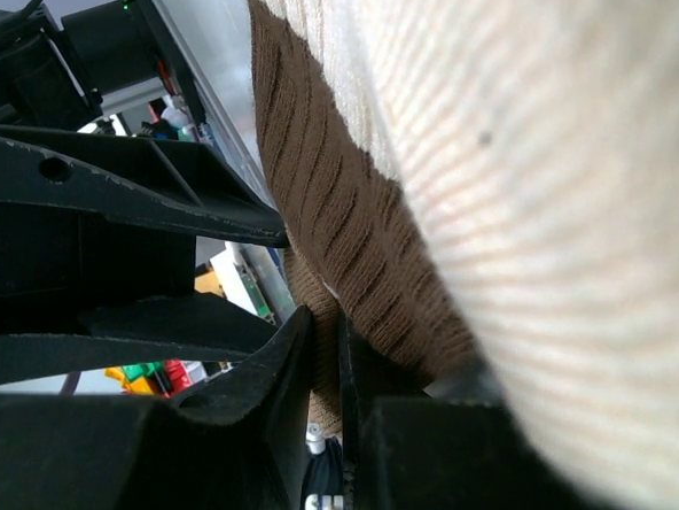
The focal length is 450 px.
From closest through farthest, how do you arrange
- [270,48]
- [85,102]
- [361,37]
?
[361,37]
[270,48]
[85,102]

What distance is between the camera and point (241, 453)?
63 mm

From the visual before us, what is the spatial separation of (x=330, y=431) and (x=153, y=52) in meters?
0.346

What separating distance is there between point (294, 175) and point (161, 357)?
89 millimetres

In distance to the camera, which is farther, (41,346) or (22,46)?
(22,46)

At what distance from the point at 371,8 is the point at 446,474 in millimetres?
57

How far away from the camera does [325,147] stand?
9.9 cm

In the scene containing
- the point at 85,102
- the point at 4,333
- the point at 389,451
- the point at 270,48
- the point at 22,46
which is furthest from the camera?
the point at 85,102

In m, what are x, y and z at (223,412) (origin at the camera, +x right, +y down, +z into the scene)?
(-0.017, 0.023, 0.064)

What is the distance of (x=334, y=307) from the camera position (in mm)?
135

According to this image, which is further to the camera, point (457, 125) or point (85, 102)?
point (85, 102)

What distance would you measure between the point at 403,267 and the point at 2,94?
1.208ft

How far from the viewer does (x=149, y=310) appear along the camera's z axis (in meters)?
0.181

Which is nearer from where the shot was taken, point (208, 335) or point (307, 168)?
point (307, 168)

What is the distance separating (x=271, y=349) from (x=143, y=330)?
8.4 centimetres

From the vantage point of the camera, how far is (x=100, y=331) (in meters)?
0.161

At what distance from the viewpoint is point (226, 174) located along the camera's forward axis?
0.182 m

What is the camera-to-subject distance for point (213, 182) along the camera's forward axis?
0.609 feet

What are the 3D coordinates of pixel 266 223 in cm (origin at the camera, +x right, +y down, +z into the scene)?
(-2.4, -1.0, 14.8)

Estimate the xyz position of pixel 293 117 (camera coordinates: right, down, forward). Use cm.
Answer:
(-1.1, -3.2, 10.5)

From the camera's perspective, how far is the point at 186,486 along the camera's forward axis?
0.046m

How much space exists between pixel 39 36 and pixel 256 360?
35.6 cm

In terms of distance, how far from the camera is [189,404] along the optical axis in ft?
0.229
